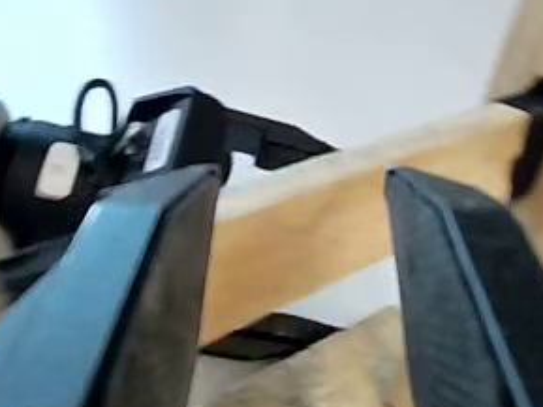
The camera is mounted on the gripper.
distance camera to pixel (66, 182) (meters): 0.20
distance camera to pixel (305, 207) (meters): 0.14
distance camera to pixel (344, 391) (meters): 0.21
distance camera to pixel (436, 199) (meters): 0.08
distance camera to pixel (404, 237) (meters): 0.09
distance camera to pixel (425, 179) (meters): 0.09
